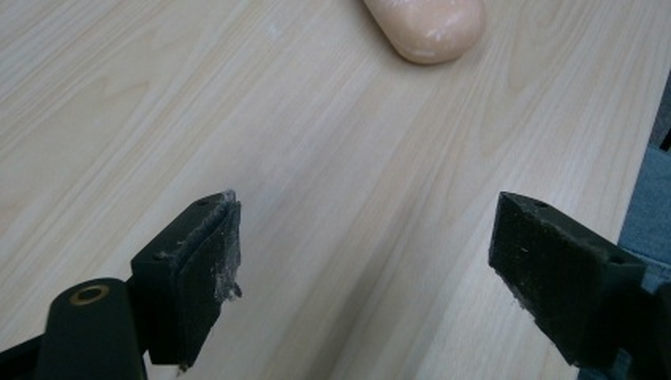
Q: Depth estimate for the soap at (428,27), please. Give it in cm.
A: 16.5 cm
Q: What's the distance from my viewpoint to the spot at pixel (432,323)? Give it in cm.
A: 13.9 cm
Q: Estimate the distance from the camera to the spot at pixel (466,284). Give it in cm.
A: 14.5 cm
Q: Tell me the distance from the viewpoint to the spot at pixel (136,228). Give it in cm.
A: 15.1 cm
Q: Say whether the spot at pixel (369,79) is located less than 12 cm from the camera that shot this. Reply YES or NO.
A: NO
